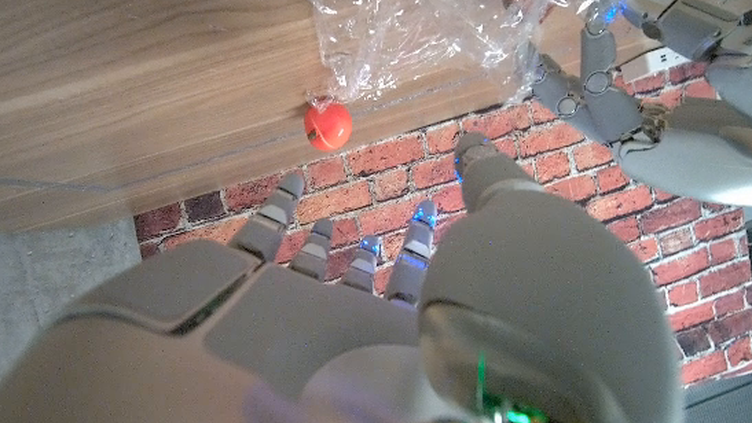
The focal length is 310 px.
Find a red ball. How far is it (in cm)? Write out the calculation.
Position in the image: (329, 124)
Edge pixels: (305, 127), (351, 127)
Size in the image = 351 - 305 = 46 px
Physical size ≈ 5.5 cm
Depth = focal length * physical size / size in the image = 310 * 5.5 / 46 = 37.1 cm
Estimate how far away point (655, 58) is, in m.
0.71
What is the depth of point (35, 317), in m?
0.52
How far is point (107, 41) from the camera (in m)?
0.18
